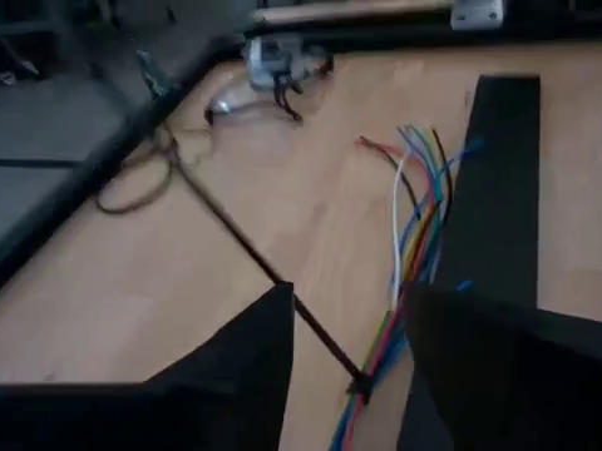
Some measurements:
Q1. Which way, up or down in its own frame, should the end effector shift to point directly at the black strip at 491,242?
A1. down

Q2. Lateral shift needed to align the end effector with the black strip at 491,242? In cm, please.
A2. 8.9 cm right

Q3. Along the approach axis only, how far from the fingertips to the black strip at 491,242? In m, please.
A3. 0.118 m

